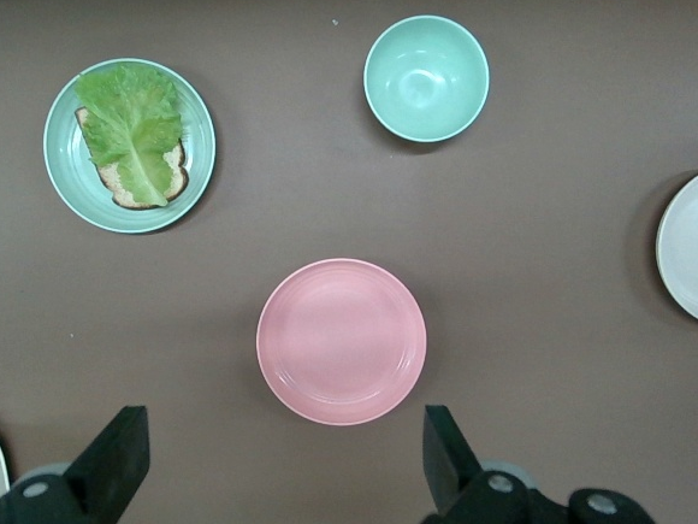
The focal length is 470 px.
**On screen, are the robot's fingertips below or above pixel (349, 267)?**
below

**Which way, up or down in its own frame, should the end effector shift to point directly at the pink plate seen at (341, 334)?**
down

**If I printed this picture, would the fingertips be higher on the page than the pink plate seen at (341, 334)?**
no

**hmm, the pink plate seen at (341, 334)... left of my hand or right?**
right

